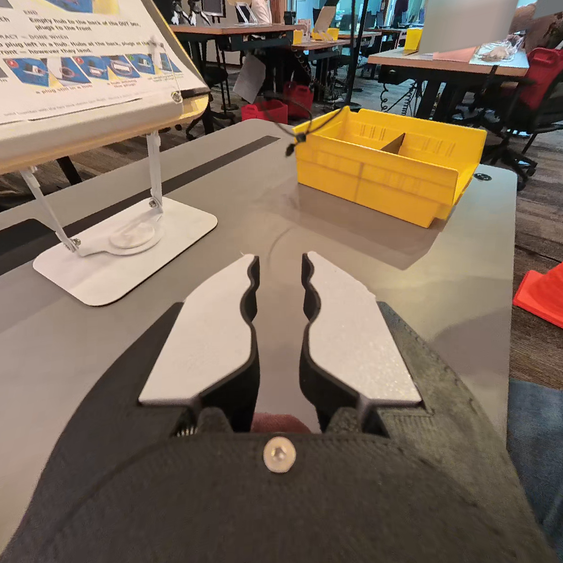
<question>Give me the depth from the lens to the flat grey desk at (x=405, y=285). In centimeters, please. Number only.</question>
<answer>33.5</answer>
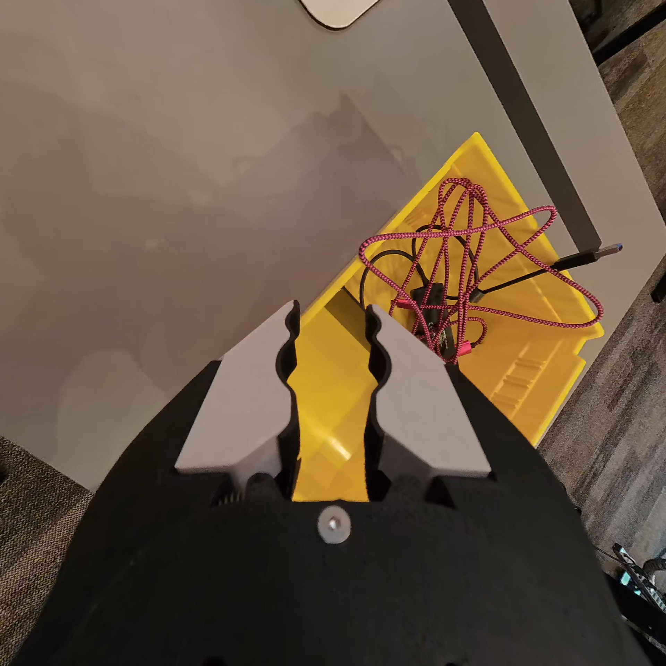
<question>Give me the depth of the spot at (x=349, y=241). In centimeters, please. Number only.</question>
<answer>27.9</answer>
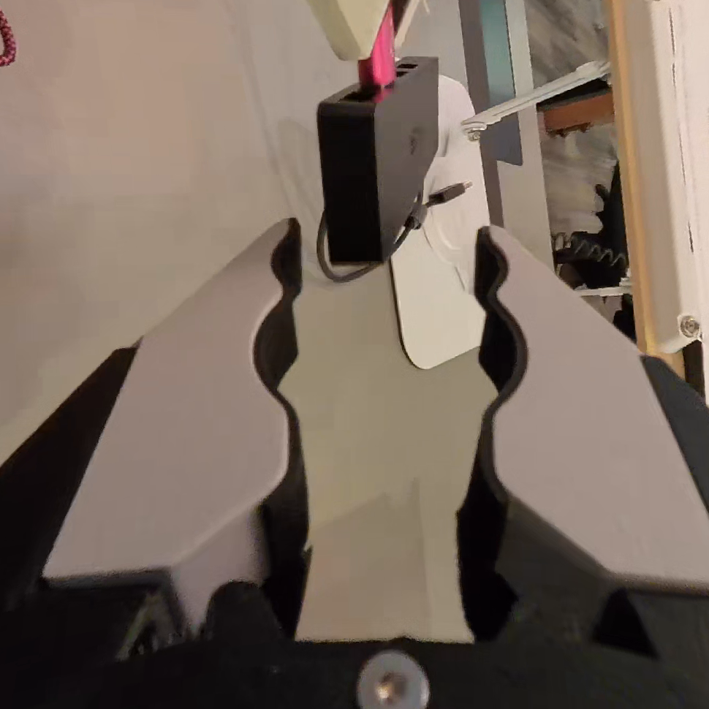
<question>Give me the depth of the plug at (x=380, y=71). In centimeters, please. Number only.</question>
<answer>11.4</answer>
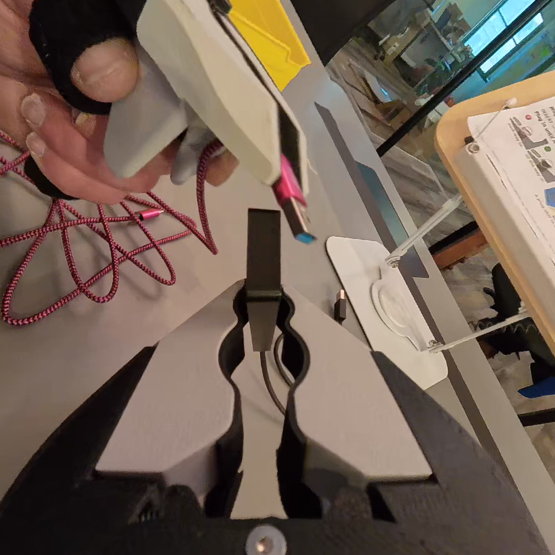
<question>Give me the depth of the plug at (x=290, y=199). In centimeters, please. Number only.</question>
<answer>10.6</answer>
